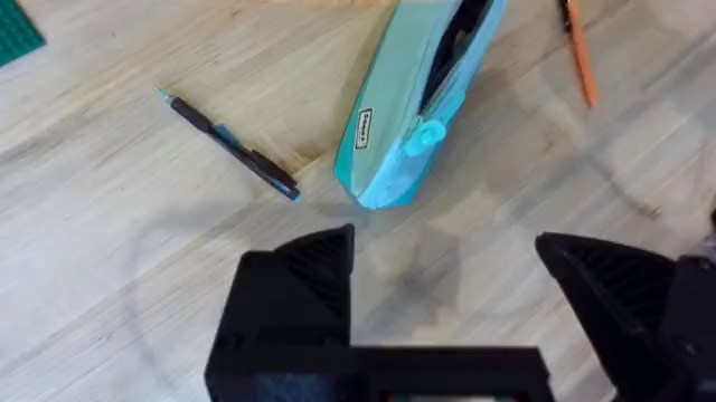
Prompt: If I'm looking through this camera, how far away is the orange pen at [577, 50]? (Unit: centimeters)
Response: Maybe 42.7 cm.

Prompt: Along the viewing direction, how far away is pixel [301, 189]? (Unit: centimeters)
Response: The camera is 35.9 cm from pixel [301, 189].

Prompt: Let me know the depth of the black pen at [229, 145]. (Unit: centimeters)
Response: Approximately 34.2 cm.

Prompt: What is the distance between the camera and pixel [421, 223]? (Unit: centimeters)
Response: Estimated at 37.9 cm.

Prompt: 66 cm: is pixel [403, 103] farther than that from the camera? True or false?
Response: False.

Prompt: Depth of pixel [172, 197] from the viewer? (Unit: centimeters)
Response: About 33.6 cm.

